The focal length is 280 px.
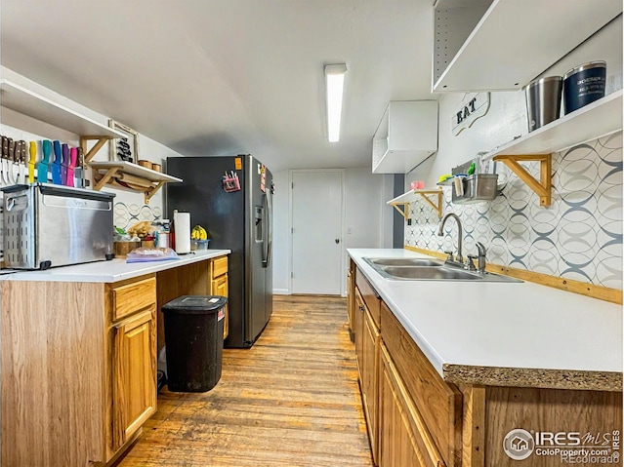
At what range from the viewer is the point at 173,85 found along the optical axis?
6.15 ft

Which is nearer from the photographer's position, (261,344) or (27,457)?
(27,457)

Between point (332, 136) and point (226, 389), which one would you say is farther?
point (332, 136)

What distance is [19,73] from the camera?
62.4 inches

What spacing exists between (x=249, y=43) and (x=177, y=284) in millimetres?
1919

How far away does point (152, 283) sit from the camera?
1515 mm

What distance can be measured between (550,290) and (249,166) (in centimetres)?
232

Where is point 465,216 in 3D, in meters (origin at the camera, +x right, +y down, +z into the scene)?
(1.02, -0.11, 1.88)

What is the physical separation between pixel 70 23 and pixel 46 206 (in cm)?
85

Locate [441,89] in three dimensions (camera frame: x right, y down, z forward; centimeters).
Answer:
(61, -68, 132)

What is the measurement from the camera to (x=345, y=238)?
4.67m

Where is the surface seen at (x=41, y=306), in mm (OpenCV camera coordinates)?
(-1174, 318, 1222)

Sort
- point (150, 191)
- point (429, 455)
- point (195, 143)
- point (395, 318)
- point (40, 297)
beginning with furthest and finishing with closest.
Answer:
point (195, 143), point (150, 191), point (40, 297), point (395, 318), point (429, 455)

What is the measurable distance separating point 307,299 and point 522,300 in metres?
3.70

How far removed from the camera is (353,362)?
2386 millimetres

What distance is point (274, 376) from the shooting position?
212cm

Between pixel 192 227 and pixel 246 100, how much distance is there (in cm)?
126

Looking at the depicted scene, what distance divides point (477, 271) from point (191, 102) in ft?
7.36

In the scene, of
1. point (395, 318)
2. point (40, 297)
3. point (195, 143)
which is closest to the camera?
point (395, 318)

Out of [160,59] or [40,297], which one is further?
[160,59]

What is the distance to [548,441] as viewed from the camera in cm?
48

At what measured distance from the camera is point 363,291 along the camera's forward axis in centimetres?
176

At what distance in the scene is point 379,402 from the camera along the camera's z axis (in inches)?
45.9
